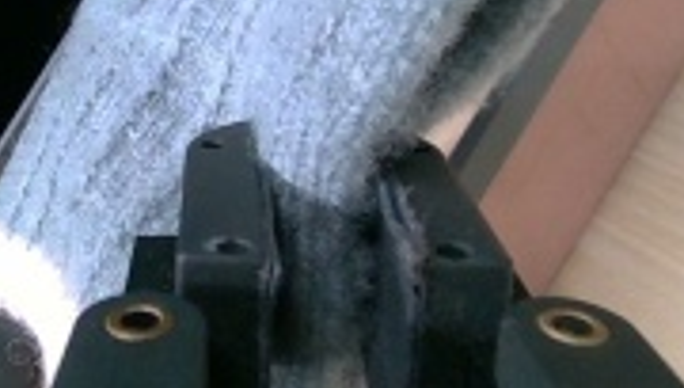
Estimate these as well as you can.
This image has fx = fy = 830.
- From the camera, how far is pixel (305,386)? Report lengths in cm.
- 9.2 cm
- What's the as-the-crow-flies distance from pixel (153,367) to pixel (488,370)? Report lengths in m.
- 0.031 m
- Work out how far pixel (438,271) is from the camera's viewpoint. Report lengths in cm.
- 7.5 cm
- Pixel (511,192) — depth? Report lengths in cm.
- 22.0 cm
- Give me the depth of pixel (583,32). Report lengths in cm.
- 20.7 cm
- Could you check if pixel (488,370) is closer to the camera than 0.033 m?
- no
